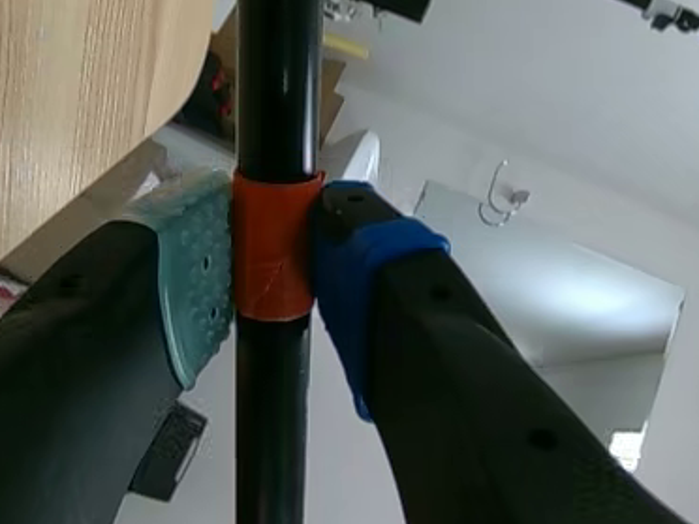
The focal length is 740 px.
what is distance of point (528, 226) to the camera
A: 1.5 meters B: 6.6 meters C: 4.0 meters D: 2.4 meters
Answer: D
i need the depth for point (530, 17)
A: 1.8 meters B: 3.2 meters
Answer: A
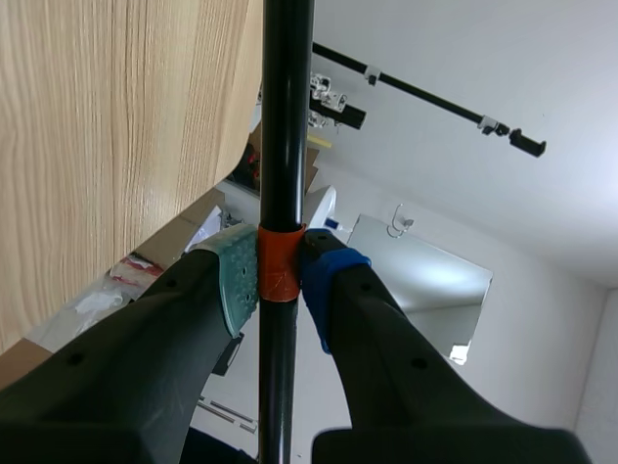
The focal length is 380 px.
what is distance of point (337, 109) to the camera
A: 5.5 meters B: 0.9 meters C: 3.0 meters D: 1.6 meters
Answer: D
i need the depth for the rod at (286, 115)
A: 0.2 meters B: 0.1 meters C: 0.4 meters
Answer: B
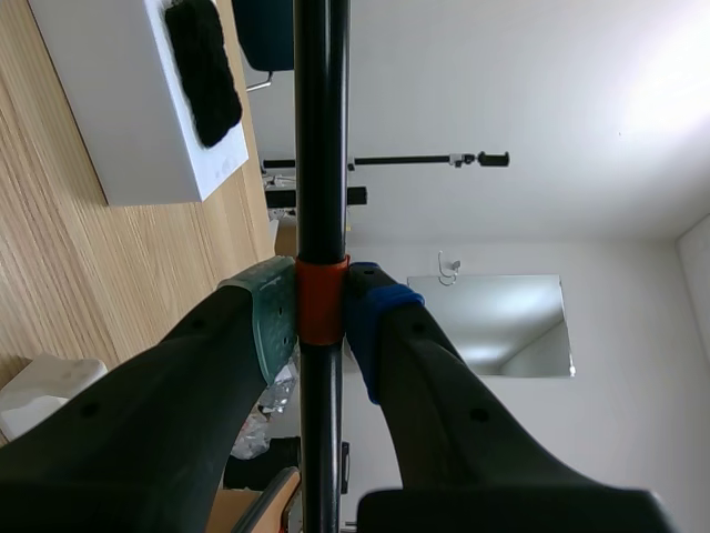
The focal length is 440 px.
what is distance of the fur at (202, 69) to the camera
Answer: 0.3 meters
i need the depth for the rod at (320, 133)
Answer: 0.1 meters
